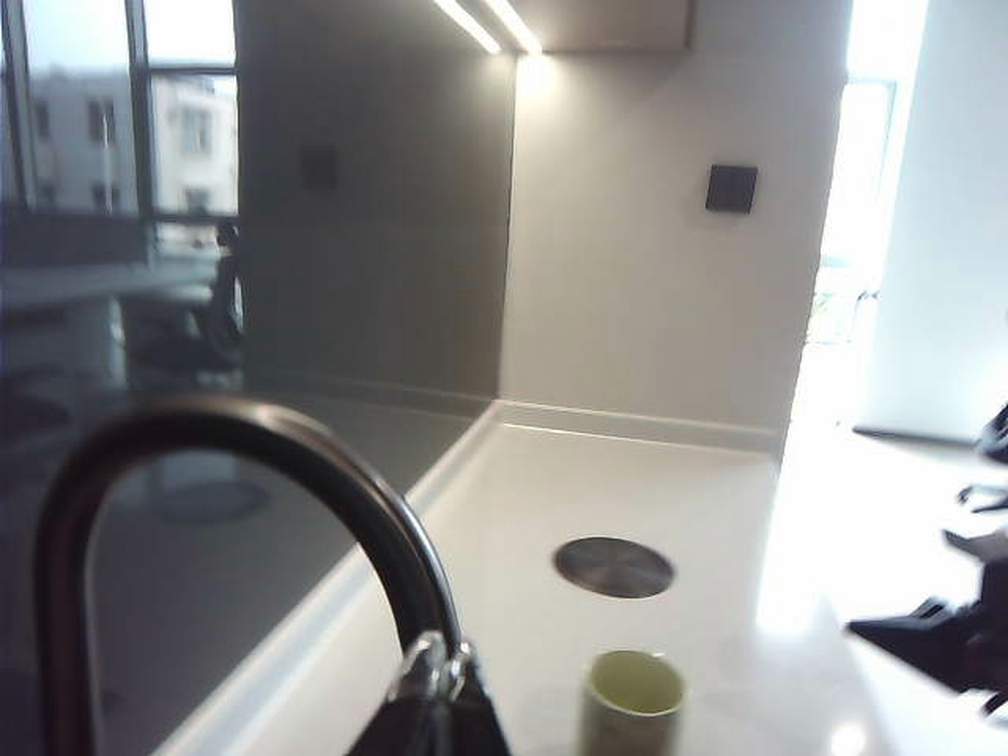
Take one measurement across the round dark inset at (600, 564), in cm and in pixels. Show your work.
Real span ≈ 16.2 cm
Edge pixels: (555, 554), (671, 580)
Span in pixels = √((671 - 555)² + (580 - 554)²) = 119 px
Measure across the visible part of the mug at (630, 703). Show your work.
Real span ≈ 8.2 cm
Edge pixels: (583, 703), (682, 703)
Span in pixels = 682 - 583 = 99 px
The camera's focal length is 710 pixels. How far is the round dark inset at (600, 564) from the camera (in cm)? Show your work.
Depth = focal length · real span / span in pixels = 710 · 16.2 / 119 = 96.7 cm
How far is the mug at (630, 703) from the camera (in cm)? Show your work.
Depth = focal length · real span / span in pixels = 710 · 8.2 / 99 = 58.8 cm
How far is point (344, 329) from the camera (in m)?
0.779
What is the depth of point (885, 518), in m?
2.813
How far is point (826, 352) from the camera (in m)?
3.888
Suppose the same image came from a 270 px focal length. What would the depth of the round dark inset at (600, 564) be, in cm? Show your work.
Depth = focal length · real span / span in pixels = 270 · 16.2 / 119 = 36.8 cm
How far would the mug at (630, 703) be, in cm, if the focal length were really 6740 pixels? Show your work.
Depth = focal length · real span / span in pixels = 6740 · 8.2 / 99 = 558.3 cm
